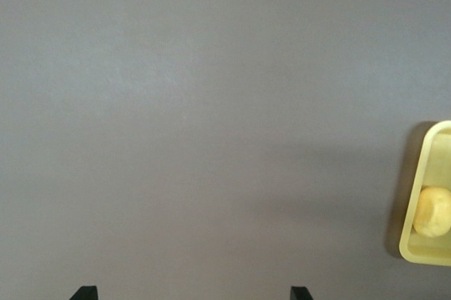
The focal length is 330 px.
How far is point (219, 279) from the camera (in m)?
0.655
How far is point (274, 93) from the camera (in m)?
0.567
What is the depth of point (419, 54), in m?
0.537
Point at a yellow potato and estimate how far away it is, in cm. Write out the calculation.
Location: (435, 214)
Endpoints: (429, 236), (442, 188)
Size in pixels = sqrt((442 - 429)**2 + (236 - 188)**2) = 50 px
Real size ~ 8.8 cm
Distance = focal length * real size / size in pixels = 330 * 8.8 / 50 = 58.1 cm
